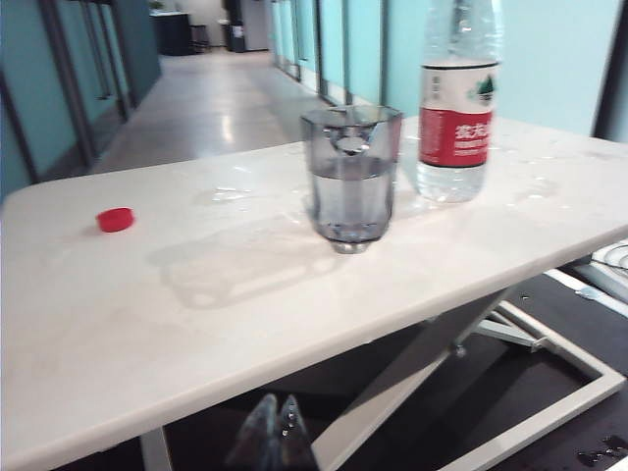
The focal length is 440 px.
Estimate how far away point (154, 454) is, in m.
0.558
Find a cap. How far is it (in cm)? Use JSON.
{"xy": [114, 218], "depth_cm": 42.9}
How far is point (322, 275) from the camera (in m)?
0.337
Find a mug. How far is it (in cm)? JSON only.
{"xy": [349, 177], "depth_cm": 34.3}
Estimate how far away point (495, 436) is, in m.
0.544
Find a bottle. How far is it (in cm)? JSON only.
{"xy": [455, 129], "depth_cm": 40.9}
